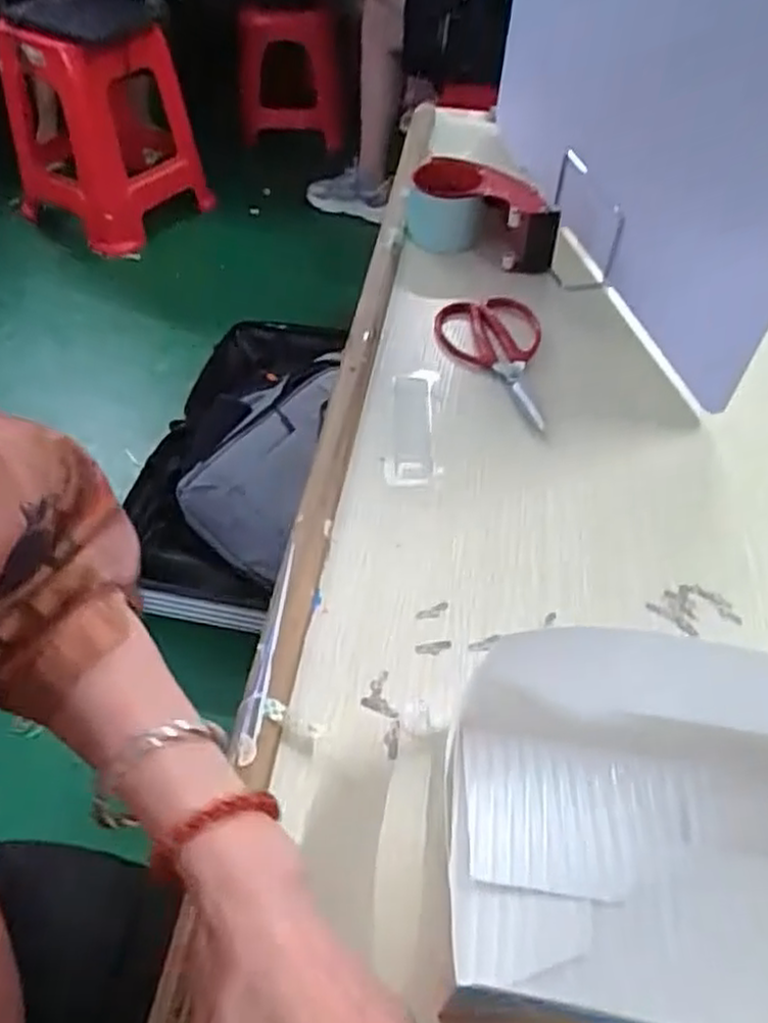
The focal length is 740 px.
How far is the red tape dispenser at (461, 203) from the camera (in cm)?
81.0
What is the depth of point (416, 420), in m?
0.63
